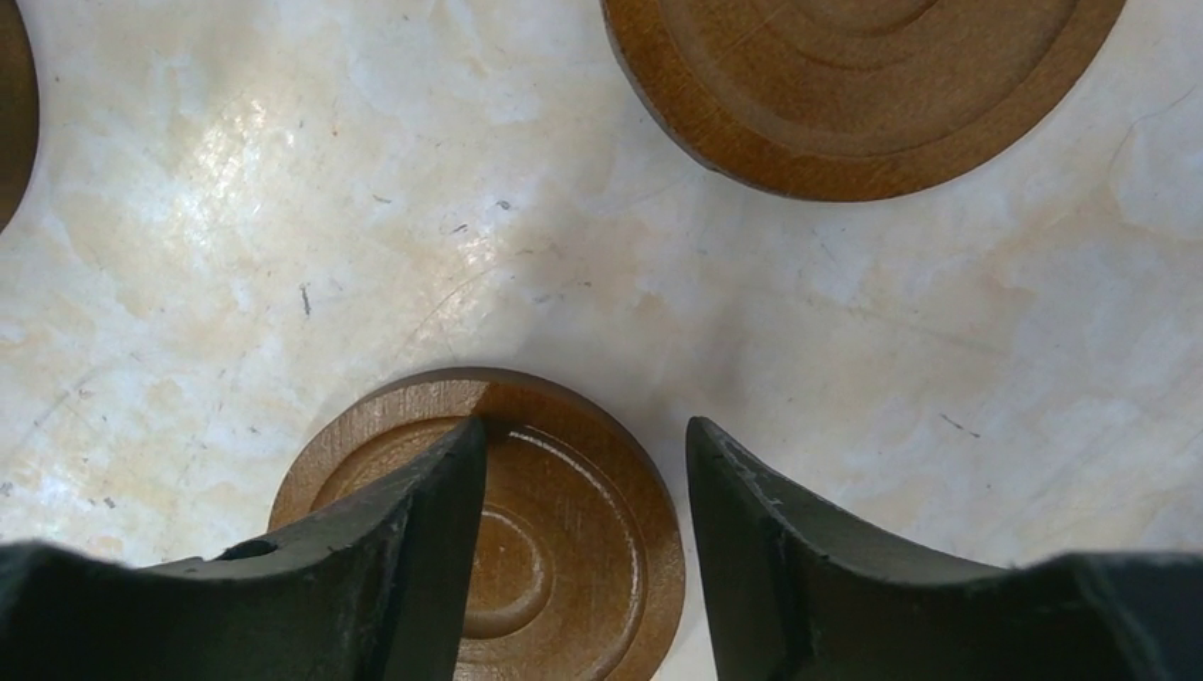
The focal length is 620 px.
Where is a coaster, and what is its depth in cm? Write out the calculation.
Location: (841, 100)
Edge pixels: (643, 100), (1060, 100)
Span in pixels = 1060 - 643 = 417 px
Physical span ≈ 8.8 cm
Depth = focal length · physical span / span in pixels = 620 · 8.8 / 417 = 13.1 cm
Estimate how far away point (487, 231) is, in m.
0.15
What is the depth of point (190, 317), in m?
0.15
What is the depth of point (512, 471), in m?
0.15
